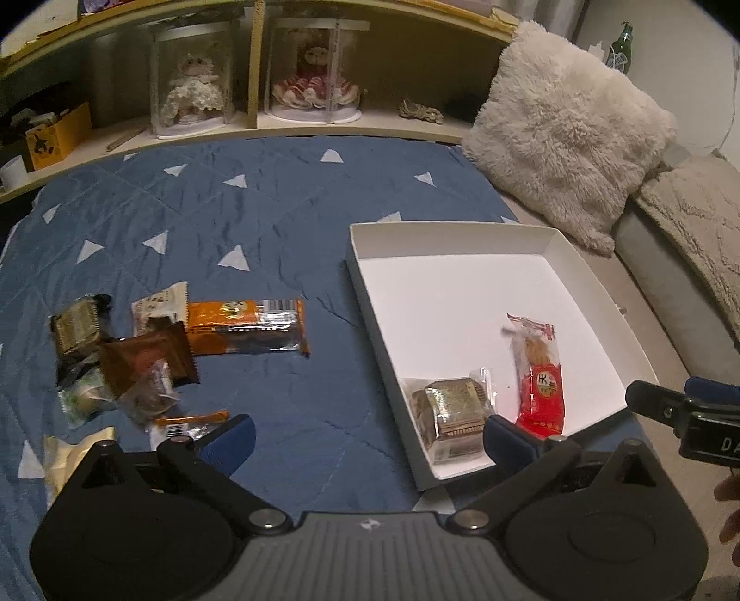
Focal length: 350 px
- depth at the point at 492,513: 62 mm
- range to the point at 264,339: 305 mm
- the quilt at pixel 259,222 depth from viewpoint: 395 mm
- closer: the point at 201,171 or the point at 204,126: The point at 201,171
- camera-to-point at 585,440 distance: 297 mm
